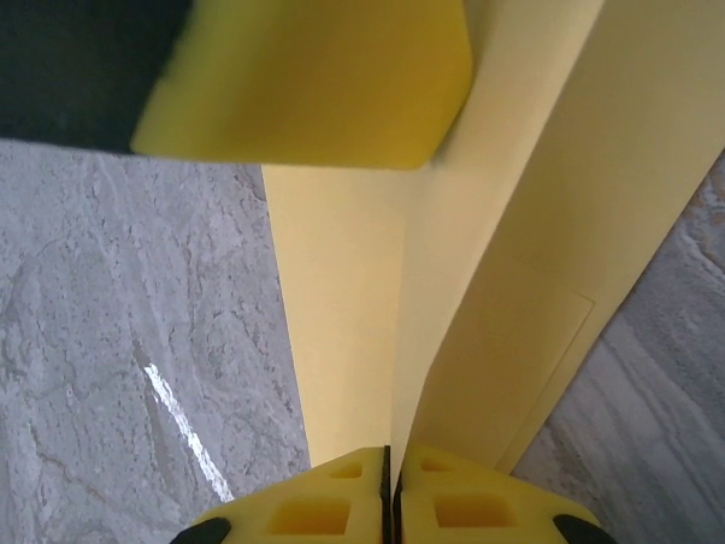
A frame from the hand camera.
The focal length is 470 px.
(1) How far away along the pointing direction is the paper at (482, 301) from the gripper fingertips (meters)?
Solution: Approx. 0.014 m.
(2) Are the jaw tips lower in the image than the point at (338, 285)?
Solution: Yes.
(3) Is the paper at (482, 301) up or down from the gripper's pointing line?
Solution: Up.
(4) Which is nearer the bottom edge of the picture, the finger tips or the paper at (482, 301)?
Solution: The finger tips.
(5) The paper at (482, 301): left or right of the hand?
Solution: Right.
